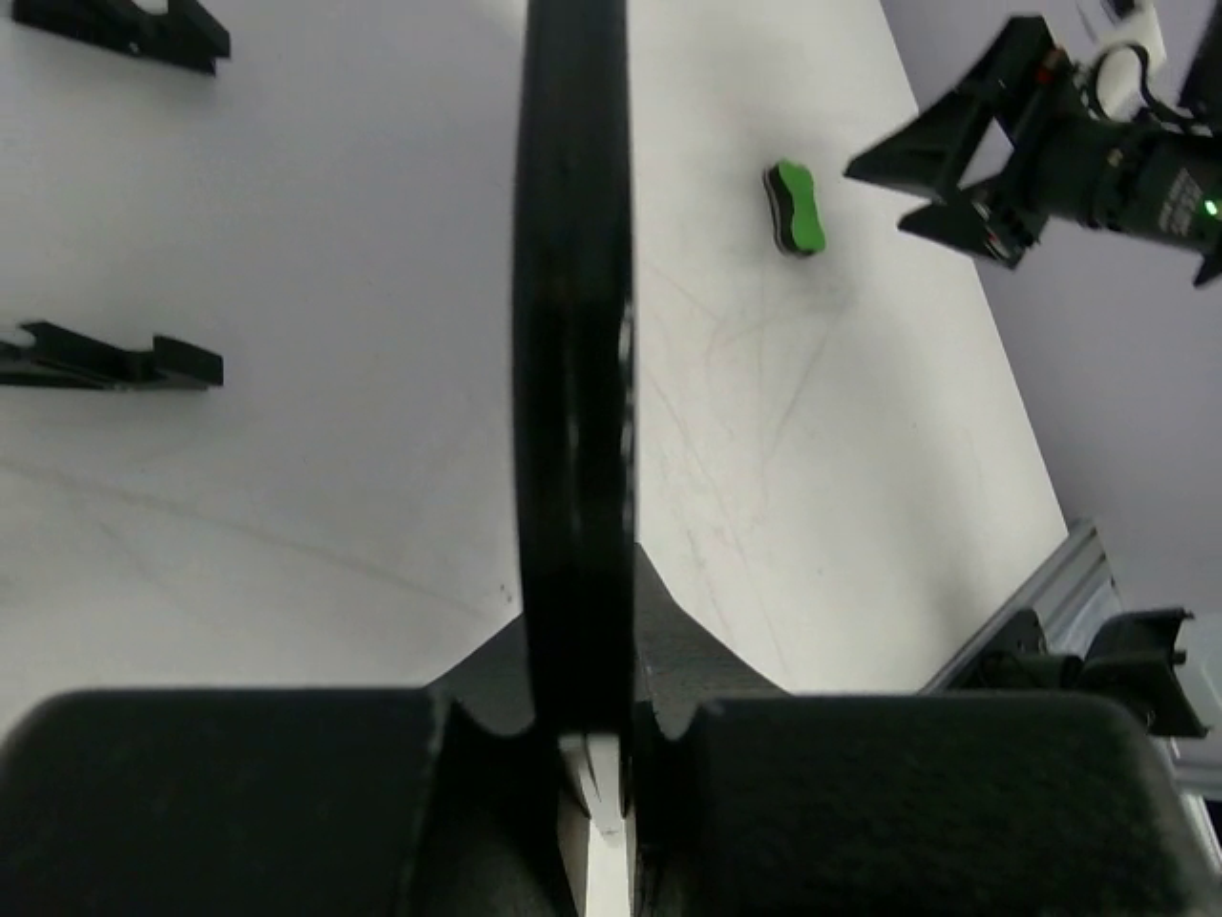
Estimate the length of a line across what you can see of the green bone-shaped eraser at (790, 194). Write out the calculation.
Real size ≈ 7.5 cm
Endpoints: (783, 160), (804, 257)
Size in pixels = sqrt((804 - 783)^2 + (257 - 160)^2) = 99 px
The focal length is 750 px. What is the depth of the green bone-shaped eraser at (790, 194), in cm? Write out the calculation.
Distance = focal length * real size / size in pixels = 750 * 7.5 / 99 = 56.8 cm
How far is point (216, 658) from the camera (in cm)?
28.9
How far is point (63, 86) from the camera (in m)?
0.296
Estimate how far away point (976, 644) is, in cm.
62.4
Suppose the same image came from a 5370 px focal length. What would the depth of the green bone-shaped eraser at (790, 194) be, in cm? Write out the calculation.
Distance = focal length * real size / size in pixels = 5370 * 7.5 / 99 = 406.8 cm
